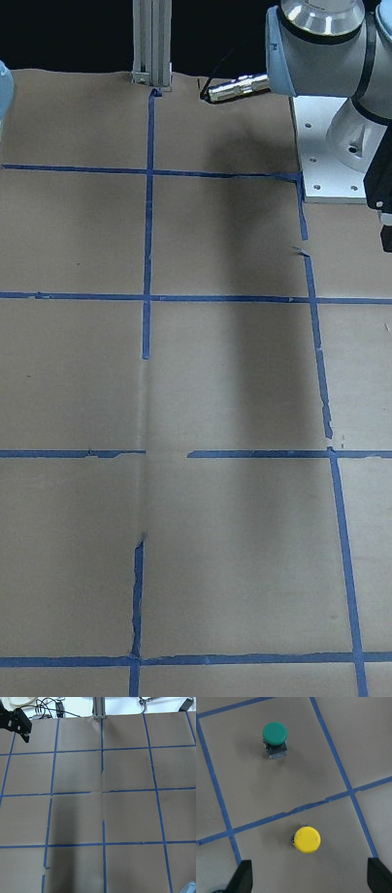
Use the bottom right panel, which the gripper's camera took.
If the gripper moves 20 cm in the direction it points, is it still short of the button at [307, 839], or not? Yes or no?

No.

